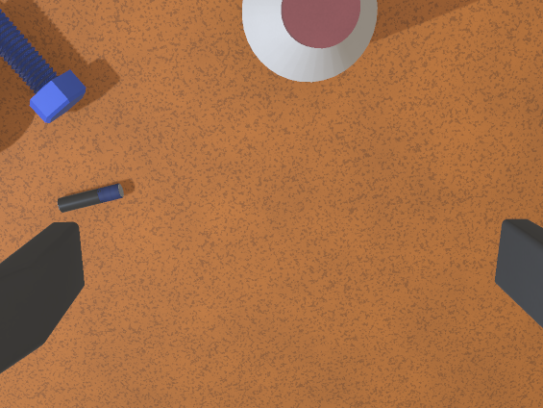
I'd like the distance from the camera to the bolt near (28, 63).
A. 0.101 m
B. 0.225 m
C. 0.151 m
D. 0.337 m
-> D
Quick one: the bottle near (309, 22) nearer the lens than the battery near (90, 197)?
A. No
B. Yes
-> B
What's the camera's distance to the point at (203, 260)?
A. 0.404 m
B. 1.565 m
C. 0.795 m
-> A
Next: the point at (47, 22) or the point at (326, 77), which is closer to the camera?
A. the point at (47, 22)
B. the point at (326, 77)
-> B
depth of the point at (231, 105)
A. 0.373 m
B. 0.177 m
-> A
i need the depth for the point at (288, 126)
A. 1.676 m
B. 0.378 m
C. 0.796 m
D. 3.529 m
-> B
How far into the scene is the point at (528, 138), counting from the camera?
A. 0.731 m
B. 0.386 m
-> B
